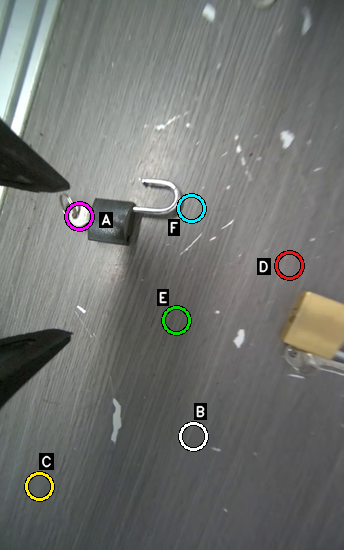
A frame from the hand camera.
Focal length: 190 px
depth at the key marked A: 15 centimetres
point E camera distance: 14 centimetres
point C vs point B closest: point B
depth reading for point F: 14 centimetres
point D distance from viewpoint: 13 centimetres
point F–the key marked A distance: 8 centimetres
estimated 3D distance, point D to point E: 8 centimetres
